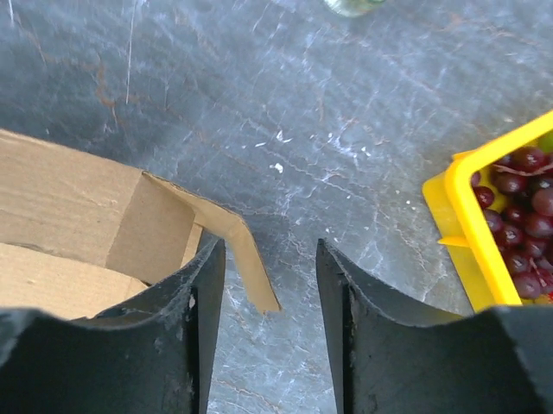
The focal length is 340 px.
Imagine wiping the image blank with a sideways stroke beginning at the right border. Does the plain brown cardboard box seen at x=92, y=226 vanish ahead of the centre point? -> no
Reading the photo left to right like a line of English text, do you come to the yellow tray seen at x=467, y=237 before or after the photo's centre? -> after
